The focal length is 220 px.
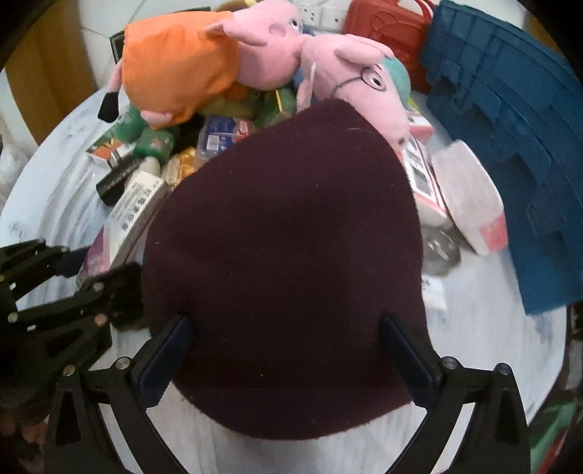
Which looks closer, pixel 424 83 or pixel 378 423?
pixel 378 423

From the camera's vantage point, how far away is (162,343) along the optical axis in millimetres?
77

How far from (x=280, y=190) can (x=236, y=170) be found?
32mm

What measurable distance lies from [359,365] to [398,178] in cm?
10.5

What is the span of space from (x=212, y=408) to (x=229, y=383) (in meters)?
0.026

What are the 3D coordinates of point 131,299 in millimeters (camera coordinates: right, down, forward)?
(-106, 34, 124)

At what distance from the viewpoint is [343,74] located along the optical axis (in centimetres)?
12.4

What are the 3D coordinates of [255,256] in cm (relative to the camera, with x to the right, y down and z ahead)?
(-1.5, 0.3, 10.9)

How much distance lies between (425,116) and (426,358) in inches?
19.57

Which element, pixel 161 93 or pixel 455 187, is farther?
pixel 455 187

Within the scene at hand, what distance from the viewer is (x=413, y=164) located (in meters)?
0.172

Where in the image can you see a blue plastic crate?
(510,120)

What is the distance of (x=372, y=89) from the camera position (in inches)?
5.01

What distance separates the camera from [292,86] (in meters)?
0.197

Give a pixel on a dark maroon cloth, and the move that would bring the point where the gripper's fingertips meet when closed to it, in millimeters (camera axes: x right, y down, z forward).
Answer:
(284, 255), offset (-2, -34, -21)

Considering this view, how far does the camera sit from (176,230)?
0.114 m

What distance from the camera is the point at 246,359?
0.329 ft

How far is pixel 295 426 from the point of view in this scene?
0.100 m

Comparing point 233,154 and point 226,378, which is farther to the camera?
point 233,154
